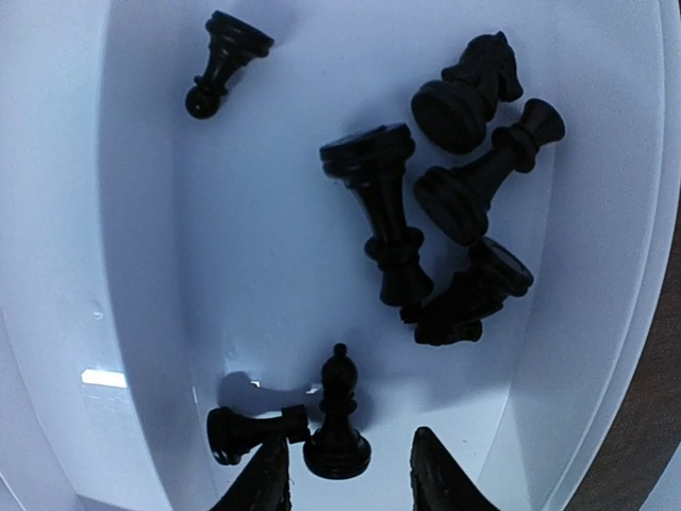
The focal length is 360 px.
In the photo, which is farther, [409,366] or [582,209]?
[409,366]

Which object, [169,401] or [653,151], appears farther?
[169,401]

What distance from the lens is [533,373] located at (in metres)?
0.090

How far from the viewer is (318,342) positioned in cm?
9.4

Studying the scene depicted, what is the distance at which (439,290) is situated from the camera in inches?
3.53

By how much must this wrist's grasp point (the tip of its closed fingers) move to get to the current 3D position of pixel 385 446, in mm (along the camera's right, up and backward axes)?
(11, -8, -13)

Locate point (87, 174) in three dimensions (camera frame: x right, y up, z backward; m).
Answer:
(-0.070, 0.021, -0.079)

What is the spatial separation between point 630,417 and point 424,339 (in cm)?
12.6

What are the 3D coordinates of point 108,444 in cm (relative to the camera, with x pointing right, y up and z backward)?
(-9.0, -7.3, -10.3)

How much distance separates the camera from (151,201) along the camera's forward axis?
2.78 inches

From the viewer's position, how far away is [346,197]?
3.31 inches

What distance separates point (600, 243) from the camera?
0.066 metres

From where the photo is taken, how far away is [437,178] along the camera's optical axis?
0.071m

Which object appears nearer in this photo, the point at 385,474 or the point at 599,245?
the point at 599,245

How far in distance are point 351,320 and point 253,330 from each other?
1.02 inches

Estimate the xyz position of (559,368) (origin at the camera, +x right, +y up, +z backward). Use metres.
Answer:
(0.054, -0.030, -0.078)

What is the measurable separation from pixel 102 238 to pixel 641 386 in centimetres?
19.1

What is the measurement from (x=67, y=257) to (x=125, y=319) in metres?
0.047

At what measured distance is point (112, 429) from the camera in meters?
0.101

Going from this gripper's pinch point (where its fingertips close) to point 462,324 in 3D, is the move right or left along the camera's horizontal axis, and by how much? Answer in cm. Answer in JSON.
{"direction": "right", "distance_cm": 2.8}

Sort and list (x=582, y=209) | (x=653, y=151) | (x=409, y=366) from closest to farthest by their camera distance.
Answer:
(x=653, y=151)
(x=582, y=209)
(x=409, y=366)

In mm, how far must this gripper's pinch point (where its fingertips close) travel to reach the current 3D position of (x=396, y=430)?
18

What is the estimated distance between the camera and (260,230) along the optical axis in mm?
85

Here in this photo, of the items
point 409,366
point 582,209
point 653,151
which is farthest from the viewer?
point 409,366

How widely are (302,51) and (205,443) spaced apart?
0.397 ft

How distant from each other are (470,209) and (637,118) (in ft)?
0.136

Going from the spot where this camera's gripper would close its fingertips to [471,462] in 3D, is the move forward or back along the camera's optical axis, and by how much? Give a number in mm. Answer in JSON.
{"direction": "forward", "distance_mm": 18}
